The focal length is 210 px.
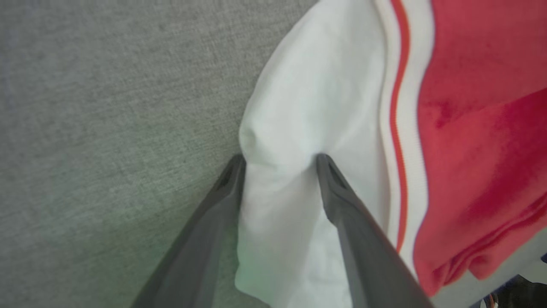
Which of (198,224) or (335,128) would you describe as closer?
(198,224)

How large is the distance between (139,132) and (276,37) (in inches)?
2.43

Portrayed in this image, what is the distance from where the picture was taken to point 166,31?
7.2 centimetres

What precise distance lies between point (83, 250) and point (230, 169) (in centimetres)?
6.9

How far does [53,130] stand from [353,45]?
0.396ft

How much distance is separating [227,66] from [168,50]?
0.021 m

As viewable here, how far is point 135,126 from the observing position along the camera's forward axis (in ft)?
0.248

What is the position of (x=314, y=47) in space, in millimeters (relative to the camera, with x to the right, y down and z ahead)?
(17, -40, 84)

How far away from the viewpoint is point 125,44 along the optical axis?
0.231ft

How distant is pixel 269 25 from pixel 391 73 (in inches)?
2.40

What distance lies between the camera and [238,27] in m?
0.076

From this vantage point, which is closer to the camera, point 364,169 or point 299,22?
point 299,22

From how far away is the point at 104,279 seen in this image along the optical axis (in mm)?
86

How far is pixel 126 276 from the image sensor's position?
0.286 ft

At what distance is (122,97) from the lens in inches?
2.88

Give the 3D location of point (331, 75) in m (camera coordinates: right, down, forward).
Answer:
(0.025, -0.031, 0.090)

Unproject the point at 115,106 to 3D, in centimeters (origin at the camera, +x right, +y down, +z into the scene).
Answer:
(-5.6, -1.4, 7.3)

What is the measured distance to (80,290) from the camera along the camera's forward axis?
0.085 metres

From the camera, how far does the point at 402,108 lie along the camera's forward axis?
0.339 ft

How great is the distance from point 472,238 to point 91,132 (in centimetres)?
23.2

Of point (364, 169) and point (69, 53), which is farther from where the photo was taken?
point (364, 169)
